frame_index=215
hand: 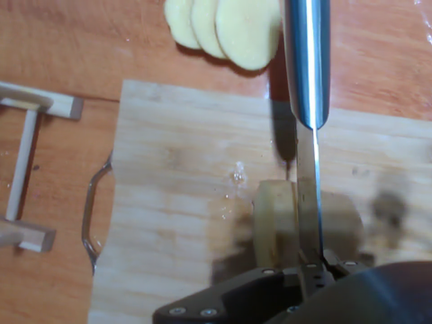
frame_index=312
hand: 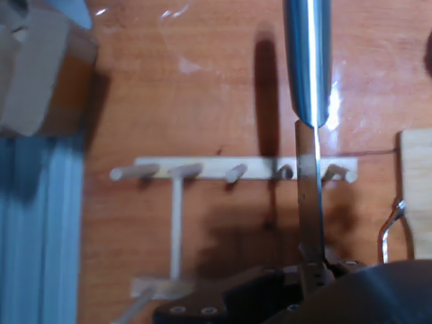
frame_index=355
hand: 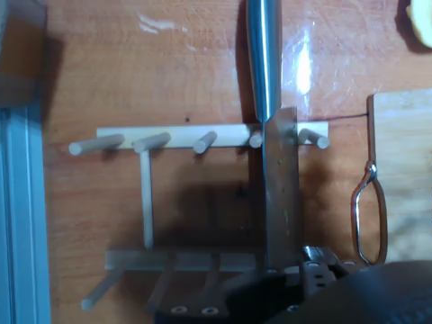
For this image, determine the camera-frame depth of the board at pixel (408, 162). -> About 358 mm
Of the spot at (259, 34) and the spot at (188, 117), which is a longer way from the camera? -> The spot at (188, 117)
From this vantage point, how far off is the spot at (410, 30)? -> About 362 mm
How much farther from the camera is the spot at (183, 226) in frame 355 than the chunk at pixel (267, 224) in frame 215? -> 108 mm
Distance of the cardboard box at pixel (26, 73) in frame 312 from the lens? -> About 294 mm
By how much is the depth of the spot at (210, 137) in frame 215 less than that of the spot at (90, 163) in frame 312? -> 70 mm
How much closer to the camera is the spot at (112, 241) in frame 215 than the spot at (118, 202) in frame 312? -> 56 mm
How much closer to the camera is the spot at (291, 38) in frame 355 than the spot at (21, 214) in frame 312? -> 65 mm
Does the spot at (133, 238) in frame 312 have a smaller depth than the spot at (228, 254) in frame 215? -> No
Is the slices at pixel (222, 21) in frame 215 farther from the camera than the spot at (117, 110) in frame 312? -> No
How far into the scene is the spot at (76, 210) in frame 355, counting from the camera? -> About 411 mm
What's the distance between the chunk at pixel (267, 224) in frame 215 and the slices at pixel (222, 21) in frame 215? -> About 169 mm
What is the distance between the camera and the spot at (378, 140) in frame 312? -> About 380 mm
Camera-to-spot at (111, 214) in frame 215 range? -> About 383 mm
